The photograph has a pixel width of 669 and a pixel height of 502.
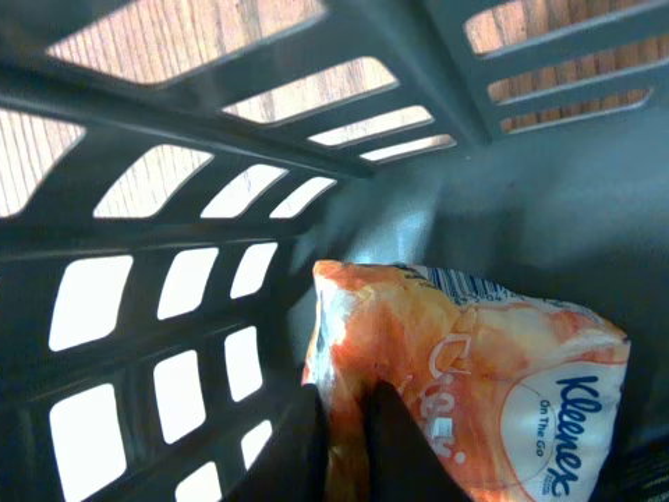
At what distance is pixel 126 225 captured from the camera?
12.0 centimetres

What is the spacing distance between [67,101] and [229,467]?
0.477 feet

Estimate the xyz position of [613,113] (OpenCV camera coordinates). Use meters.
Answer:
(0.087, -0.043, 0.138)

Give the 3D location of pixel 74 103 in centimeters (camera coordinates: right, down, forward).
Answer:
(-4.5, -2.5, 7.8)

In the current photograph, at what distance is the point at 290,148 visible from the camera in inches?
5.34

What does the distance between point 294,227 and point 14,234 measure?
10.7 cm

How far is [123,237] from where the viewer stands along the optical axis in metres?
0.120

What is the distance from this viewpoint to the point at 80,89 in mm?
78

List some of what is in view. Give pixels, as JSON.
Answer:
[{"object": "orange Kleenex tissue pack", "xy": [503, 377]}, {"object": "dark basket", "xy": [170, 166]}]

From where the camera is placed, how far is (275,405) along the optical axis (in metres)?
0.201

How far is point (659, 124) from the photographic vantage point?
13.4 centimetres

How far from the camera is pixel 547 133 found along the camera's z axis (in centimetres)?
14.7

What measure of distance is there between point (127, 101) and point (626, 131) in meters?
0.139

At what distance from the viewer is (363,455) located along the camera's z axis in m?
0.082

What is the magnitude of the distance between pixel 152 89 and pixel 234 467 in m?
0.145
